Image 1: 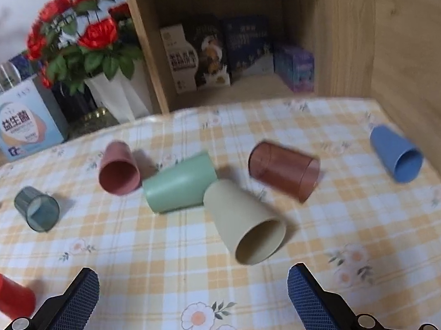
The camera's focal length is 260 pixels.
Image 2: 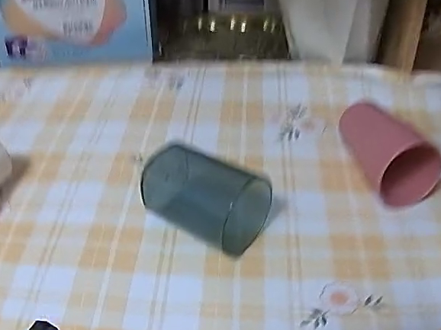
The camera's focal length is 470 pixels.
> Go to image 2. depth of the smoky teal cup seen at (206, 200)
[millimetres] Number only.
352
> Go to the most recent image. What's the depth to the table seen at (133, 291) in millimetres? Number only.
356
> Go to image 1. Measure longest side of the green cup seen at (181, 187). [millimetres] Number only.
105
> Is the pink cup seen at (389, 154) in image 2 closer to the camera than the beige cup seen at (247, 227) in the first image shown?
No.
